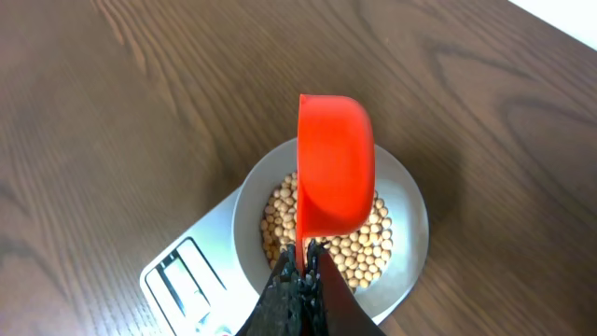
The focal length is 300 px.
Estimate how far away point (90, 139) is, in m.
0.333
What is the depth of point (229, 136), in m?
0.311
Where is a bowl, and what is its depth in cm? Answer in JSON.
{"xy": [382, 295], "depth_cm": 18.2}
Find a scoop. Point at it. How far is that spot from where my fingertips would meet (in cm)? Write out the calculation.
Where the fingertips would meet: pixel (294, 277), depth ≈ 9.5 cm
Scoop: pixel (334, 146), depth ≈ 10.2 cm
Forward = object depth − fingertip depth = 10.2 − 9.5 = 0.7 cm
Right of the fingertips ≈ 1.3 cm
Down from the fingertips ≈ -4.2 cm
Total distance = √(forward² + right² + down²) = √(0.7² + 1.3² + (-4.2)²) = 4.5 cm
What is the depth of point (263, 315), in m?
0.063
